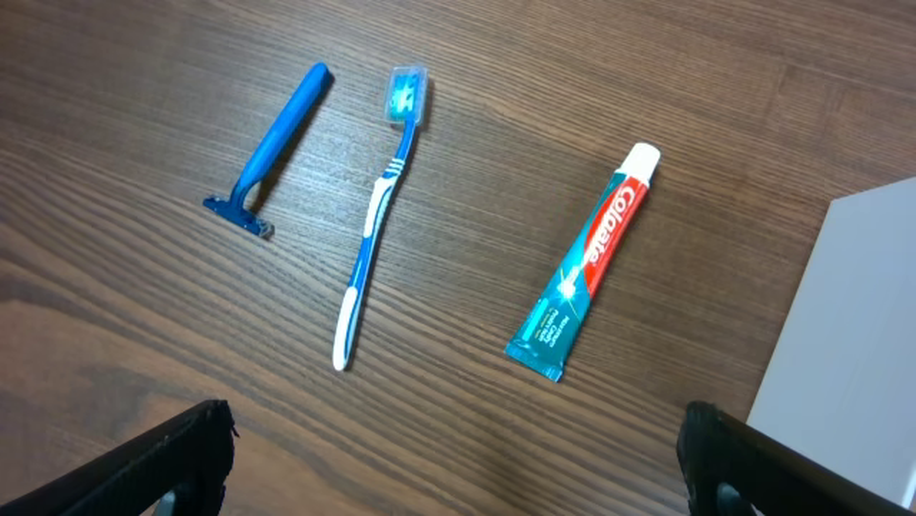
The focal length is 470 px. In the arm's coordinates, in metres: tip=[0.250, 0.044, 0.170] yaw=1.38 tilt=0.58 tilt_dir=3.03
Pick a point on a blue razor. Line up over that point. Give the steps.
Blue razor: at (231, 209)
Going straight down, the gripper lands at: (471, 352)
Error right in the picture ~ -0.144 m
Error up in the picture ~ 0.082 m
Picture right, in the arm's axes = (cos(yaw), sin(yaw)) = (cos(1.38), sin(1.38)) = (0.190, 0.982)
Picture up, in the arm's axes = (-sin(yaw), cos(yaw)) = (-0.982, 0.190)
Move = error right * picture right + error up * picture up = -0.144 * (0.190, 0.982) + 0.082 * (-0.982, 0.190) = (-0.108, -0.126) m
New position = tip + move = (0.250, 0.044) + (-0.108, -0.126) = (0.142, -0.082) m
Length of the move = sqrt((-0.108)**2 + (-0.126)**2) = 0.166 m
Lined up already (within 0.02 m)? 0.166 >= 0.02, so no
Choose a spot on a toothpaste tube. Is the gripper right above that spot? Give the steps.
Toothpaste tube: at (538, 346)
Going straight down, the gripper lands at: (471, 352)
Error right in the picture ~ 0.038 m
Error up in the picture ~ 0.004 m
Picture right, in the arm's axes = (cos(yaw), sin(yaw)) = (cos(1.38), sin(1.38)) = (0.190, 0.982)
Picture up, in the arm's axes = (-sin(yaw), cos(yaw)) = (-0.982, 0.190)
Move = error right * picture right + error up * picture up = 0.038 * (0.190, 0.982) + 0.004 * (-0.982, 0.190) = (0.003, 0.038) m
New position = tip + move = (0.250, 0.044) + (0.003, 0.038) = (0.253, 0.082) m
Length of the move = sqrt(0.003**2 + 0.038**2) = 0.038 m
Lined up (within 0.02 m)? 0.038 >= 0.02, so no
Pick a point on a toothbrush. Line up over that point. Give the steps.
Toothbrush: at (405, 98)
Going straight down, the gripper lands at: (471, 352)
Error right in the picture ~ -0.040 m
Error up in the picture ~ 0.150 m
Picture right, in the arm's axes = (cos(yaw), sin(yaw)) = (cos(1.38), sin(1.38)) = (0.190, 0.982)
Picture up, in the arm's axes = (-sin(yaw), cos(yaw)) = (-0.982, 0.190)
Move = error right * picture right + error up * picture up = -0.040 * (0.190, 0.982) + 0.150 * (-0.982, 0.190) = (-0.155, -0.011) m
New position = tip + move = (0.250, 0.044) + (-0.155, -0.011) = (0.095, 0.033) m
Length of the move = sqrt((-0.155)**2 + (-0.011)**2) = 0.155 m
Lined up already (within 0.02 m)? 0.155 >= 0.02, so no
